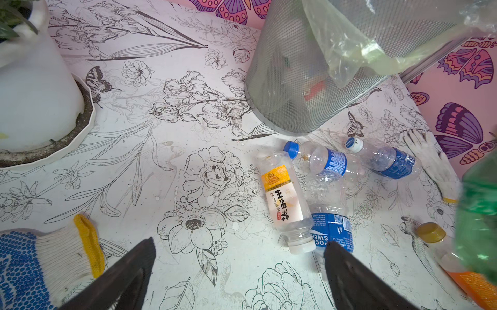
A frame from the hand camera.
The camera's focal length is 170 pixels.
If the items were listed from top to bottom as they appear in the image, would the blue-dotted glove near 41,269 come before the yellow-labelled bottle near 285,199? No
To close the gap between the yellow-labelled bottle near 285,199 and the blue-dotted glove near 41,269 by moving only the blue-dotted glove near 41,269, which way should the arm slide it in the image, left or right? Right
